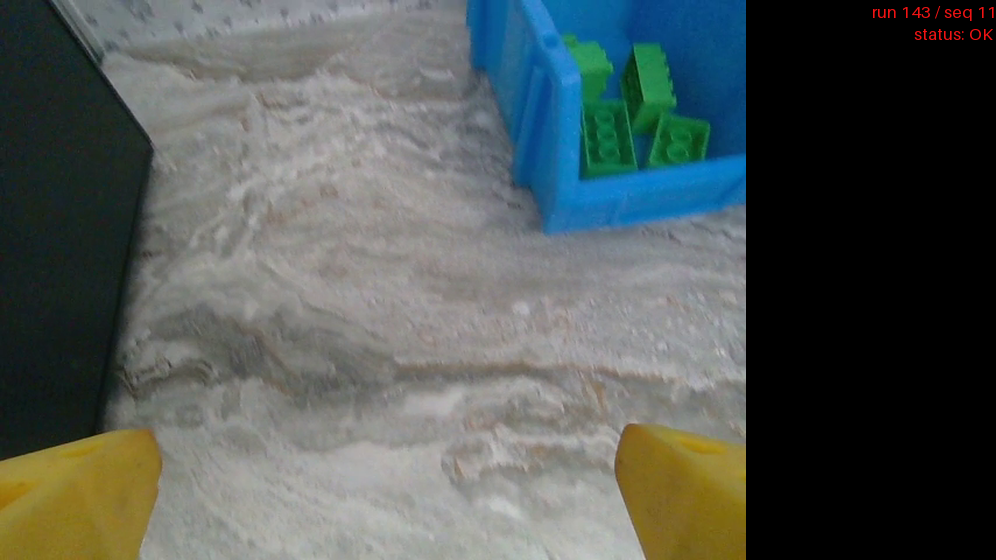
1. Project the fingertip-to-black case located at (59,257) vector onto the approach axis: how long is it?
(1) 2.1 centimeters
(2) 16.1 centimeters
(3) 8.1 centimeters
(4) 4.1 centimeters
(2)
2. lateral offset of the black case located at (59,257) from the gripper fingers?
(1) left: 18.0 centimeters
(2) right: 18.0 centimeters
(1)
